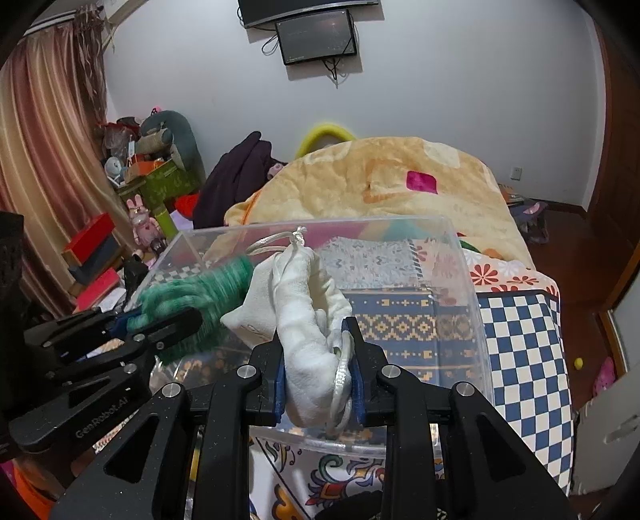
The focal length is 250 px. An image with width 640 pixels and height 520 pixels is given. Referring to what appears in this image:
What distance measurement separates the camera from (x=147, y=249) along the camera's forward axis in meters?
0.923

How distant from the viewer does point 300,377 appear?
8.6cm

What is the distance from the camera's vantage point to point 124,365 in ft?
0.264

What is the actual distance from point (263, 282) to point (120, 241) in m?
1.180

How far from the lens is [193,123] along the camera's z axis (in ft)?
4.428

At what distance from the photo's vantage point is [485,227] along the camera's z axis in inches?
17.31

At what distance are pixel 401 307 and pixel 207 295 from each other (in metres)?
0.157

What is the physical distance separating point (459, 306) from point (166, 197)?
161.0cm

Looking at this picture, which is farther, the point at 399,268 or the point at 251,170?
the point at 251,170

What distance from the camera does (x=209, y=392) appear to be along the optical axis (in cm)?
7.0

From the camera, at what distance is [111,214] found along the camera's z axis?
4.108 ft

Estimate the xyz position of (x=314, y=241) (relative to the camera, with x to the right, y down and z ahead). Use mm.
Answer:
(2, -20, 208)

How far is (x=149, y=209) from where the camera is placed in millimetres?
1308

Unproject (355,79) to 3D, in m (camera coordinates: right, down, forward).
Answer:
(0.230, -1.012, 1.054)

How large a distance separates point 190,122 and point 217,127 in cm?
22.1

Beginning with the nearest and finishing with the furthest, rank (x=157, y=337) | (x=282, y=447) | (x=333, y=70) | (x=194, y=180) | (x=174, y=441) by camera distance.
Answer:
(x=174, y=441)
(x=157, y=337)
(x=282, y=447)
(x=333, y=70)
(x=194, y=180)

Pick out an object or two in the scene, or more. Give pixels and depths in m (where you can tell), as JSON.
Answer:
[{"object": "patterned quilt", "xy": [527, 352]}, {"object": "skein", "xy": [192, 296], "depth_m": 0.151}, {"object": "white drawstring pouch", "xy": [303, 320], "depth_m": 0.101}, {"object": "bin", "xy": [459, 256], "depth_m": 0.137}]

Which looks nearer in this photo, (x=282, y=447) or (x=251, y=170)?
(x=282, y=447)
